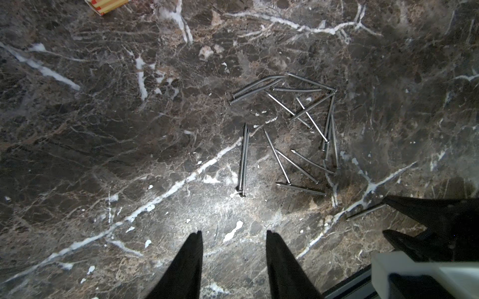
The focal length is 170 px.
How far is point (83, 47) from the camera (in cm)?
15.3
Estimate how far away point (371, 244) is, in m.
0.26
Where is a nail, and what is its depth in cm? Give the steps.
Location: (270, 142)
Edges: (263, 127), (289, 183)
Apparent span = √((289 − 263)² + (183 − 127)²) = 62 px
Real span ≈ 7.4 cm
Distance = focal length × real span / apparent span = 170 × 7.4 / 62 = 20.3 cm
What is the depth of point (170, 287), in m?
0.06
